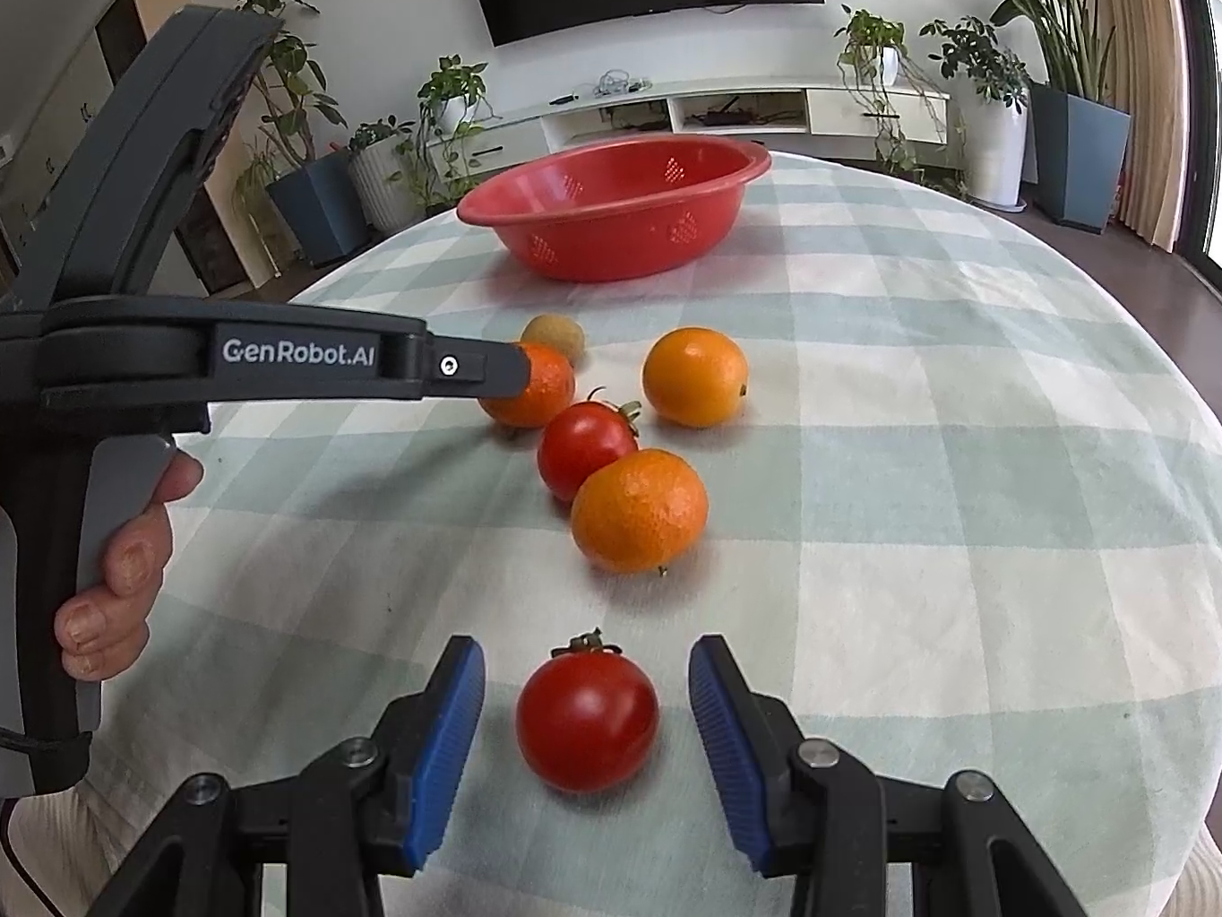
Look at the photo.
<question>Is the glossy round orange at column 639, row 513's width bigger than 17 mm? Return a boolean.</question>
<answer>True</answer>
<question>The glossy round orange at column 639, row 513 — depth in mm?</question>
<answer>138 mm.</answer>
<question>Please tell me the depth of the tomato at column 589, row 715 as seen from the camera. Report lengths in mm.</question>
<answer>108 mm.</answer>
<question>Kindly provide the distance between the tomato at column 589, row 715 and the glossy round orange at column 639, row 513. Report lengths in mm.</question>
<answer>53 mm.</answer>
